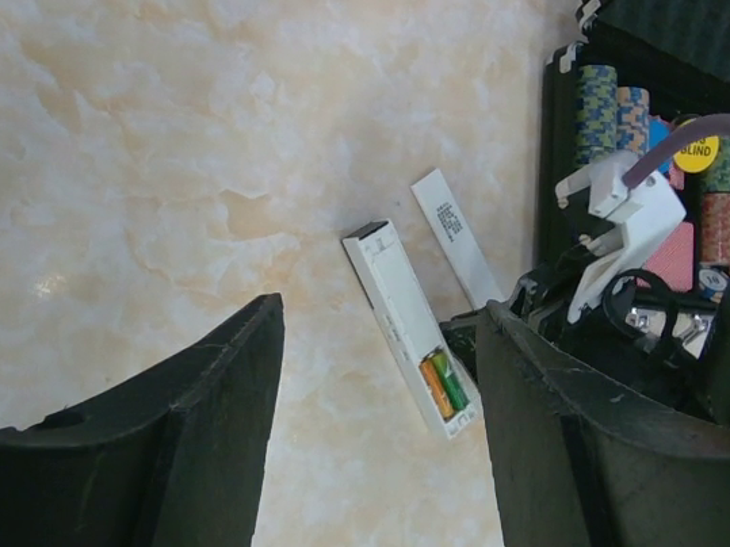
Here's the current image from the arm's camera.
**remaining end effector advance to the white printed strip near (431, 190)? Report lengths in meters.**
0.216 m

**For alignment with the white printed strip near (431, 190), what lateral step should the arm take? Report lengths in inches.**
1.6 in to the right

